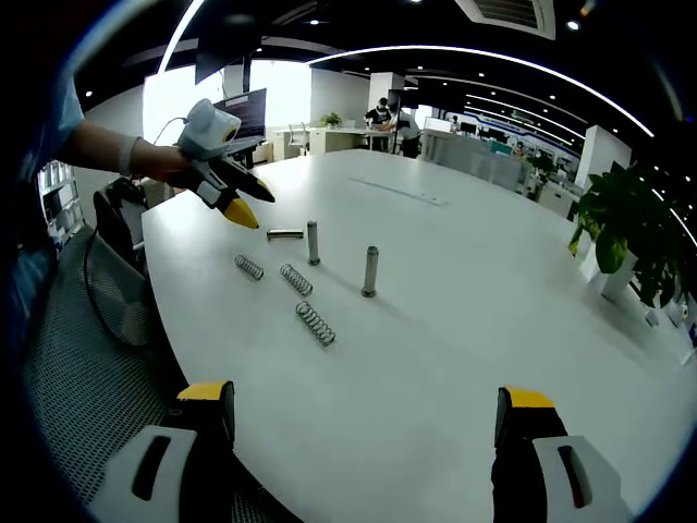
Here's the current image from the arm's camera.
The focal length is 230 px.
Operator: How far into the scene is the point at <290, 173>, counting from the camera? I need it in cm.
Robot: About 69.0 cm
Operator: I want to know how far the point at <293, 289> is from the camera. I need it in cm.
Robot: About 26.1 cm
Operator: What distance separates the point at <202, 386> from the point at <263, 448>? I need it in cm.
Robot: About 8.5 cm
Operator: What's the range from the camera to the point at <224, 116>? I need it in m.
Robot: About 0.207 m
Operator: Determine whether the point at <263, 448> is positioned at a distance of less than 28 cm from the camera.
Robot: Yes
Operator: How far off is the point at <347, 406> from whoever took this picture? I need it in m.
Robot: About 0.160 m
